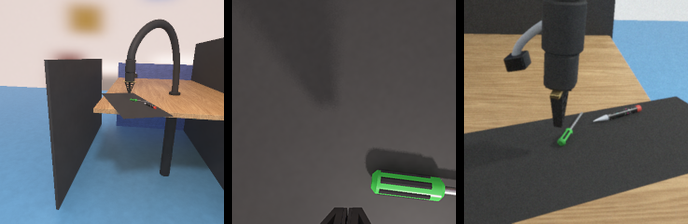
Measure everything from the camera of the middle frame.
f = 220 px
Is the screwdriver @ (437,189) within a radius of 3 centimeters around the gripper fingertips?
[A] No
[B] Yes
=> A
